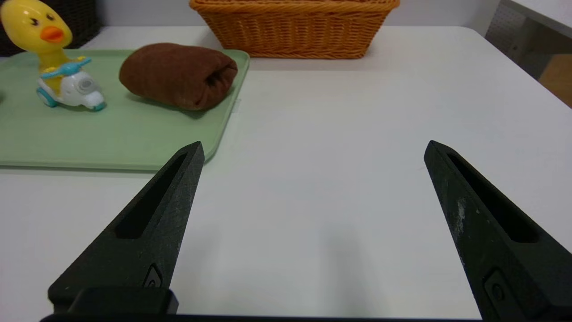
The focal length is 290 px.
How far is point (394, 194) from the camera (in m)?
0.249
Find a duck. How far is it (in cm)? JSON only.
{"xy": [38, 31], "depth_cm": 29.3}
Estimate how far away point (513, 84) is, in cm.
38.6
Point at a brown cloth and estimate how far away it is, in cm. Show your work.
Position in the image: (181, 75)
Edge pixels: (126, 59), (229, 88)
Size in pixels = √((229 - 126)² + (88 - 59)²) = 107 px
True size ≈ 12.5 cm
Distance from the camera = focal length × true size / size in pixels = 290 × 12.5 / 107 = 33.9 cm
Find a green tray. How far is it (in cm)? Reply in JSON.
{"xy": [128, 137], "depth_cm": 31.3}
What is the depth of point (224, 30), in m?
0.422
